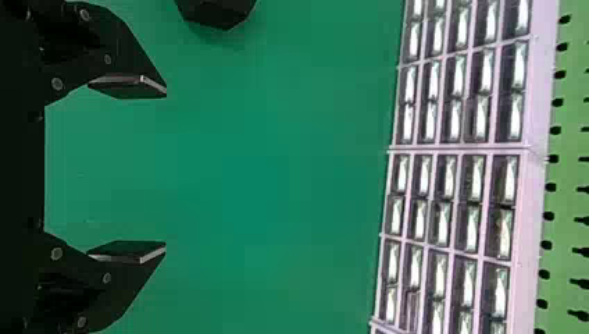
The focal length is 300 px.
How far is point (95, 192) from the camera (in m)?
0.27
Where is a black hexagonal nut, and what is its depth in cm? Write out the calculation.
Location: (220, 14)
Edge pixels: (182, 15), (249, 15)
Span in pixels = 249 - 182 = 67 px
Real span ≈ 6.9 cm
Depth = focal length × real span / span in pixels = 300 × 6.9 / 67 = 30.9 cm
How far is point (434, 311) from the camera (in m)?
0.49
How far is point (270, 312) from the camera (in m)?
0.41
